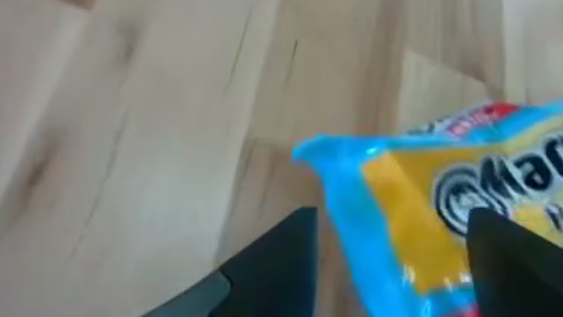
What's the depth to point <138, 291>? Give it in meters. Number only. 0.107
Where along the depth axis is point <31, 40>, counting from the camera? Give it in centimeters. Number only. 11.8
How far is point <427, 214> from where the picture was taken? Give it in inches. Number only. 4.2
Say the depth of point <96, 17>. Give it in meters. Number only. 0.125
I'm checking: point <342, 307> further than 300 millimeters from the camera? No.
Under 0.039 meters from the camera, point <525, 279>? No.
